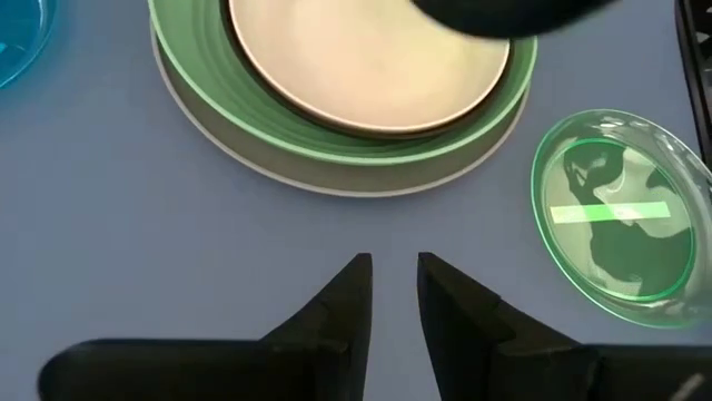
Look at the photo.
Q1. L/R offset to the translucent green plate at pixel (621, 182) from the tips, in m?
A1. 0.180 right

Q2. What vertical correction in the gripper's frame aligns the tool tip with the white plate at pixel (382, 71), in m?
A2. 0.056 up

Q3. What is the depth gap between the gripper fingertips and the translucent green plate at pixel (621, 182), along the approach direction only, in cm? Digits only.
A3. 15.4

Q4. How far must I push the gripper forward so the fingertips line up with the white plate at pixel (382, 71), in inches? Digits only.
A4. 6.0

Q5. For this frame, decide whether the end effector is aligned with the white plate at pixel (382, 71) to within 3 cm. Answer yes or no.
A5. No

